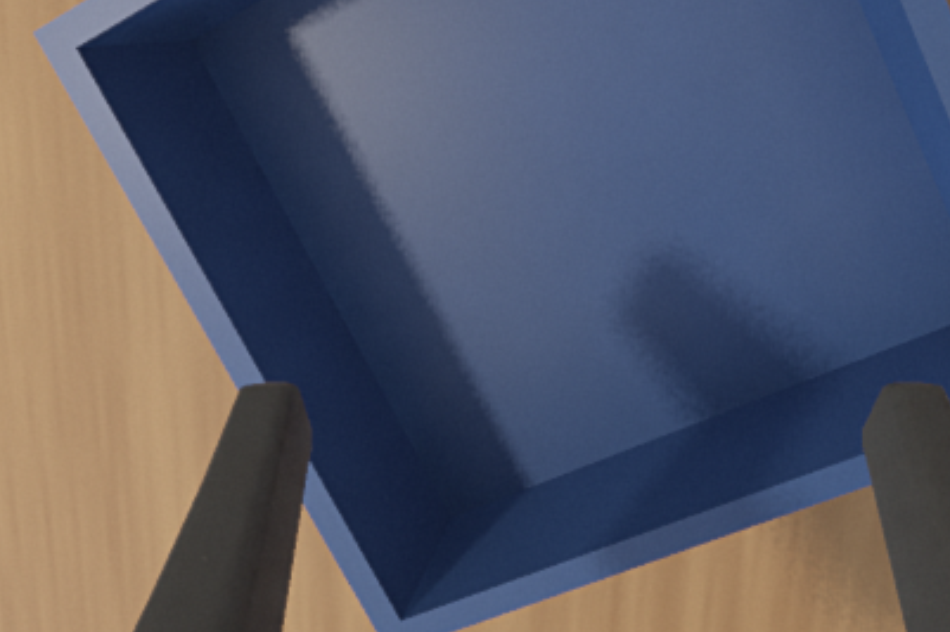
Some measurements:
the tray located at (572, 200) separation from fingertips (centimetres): 6.2
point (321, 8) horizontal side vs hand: left
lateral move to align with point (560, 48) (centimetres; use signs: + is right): -0.2
